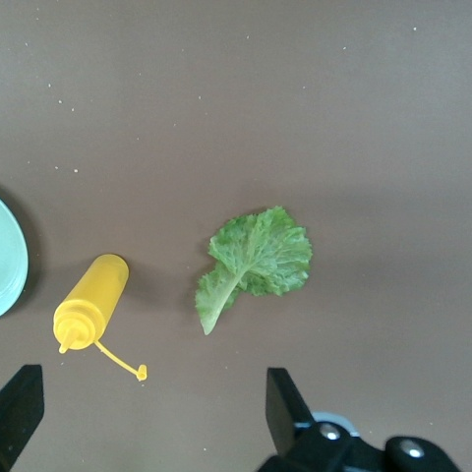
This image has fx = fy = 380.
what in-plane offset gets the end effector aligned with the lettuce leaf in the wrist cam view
10.1 centimeters right, 0.3 centimeters up.
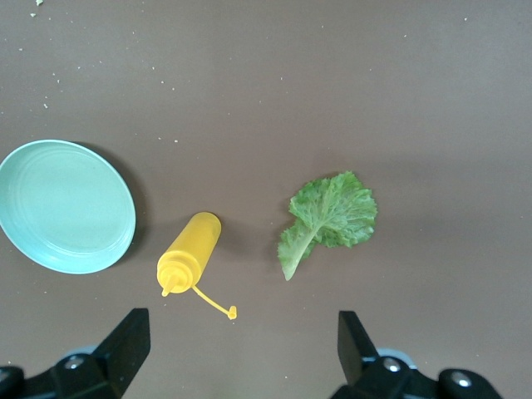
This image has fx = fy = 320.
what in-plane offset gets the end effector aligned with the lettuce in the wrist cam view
9.9 centimeters right, 0.1 centimeters up.
